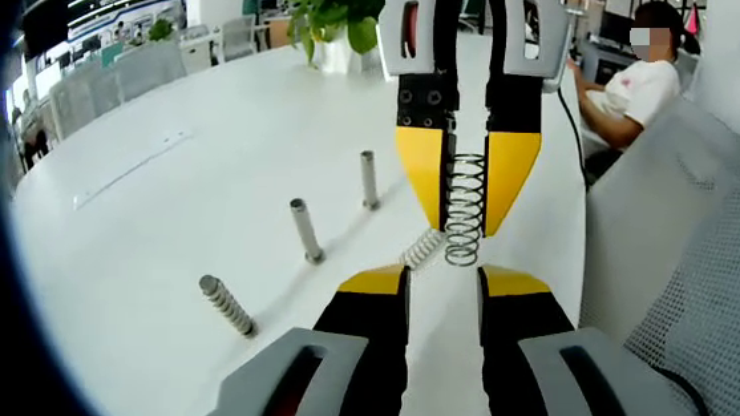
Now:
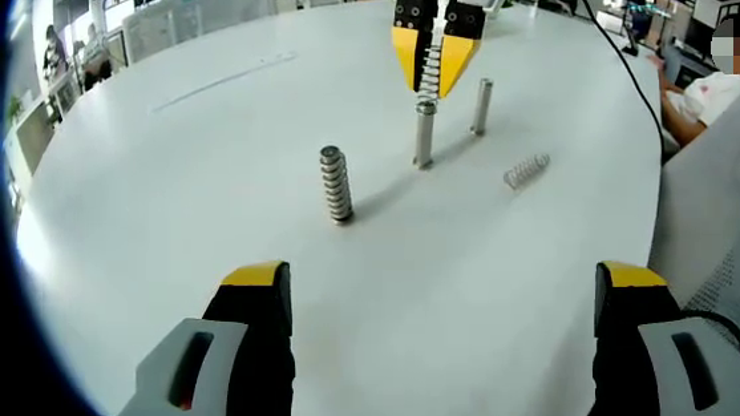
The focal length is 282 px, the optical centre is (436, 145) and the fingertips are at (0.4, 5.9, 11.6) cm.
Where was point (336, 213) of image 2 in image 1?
[239, 329]
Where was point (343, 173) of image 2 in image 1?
[228, 297]
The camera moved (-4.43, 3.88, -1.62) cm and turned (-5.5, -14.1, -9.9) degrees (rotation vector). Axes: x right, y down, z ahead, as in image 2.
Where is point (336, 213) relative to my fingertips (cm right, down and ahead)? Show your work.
Same point in image 1: (239, 329)
Lens distortion: too large to triangulate
Depth ≈ 17.2 cm
Right of the camera ≈ -6.5 cm
Down from the camera ≈ 4.4 cm
From the fingertips = (right, down, depth) - fingertips = (-6.5, 4.4, 17.2) - (0.4, 5.9, 11.6) = (-6.9, -1.5, 5.6) cm
If I closed now, would that point be between the fingertips? no
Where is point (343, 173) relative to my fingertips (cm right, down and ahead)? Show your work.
Same point in image 1: (228, 297)
Lens distortion: too large to triangulate
Depth ≈ 15.9 cm
Right of the camera ≈ -5.5 cm
Down from the camera ≈ 1.6 cm
From the fingertips = (right, down, depth) - fingertips = (-5.5, 1.6, 15.9) - (0.4, 5.9, 11.6) = (-5.9, -4.3, 4.3) cm
If I closed now, would that point be between the fingertips? no
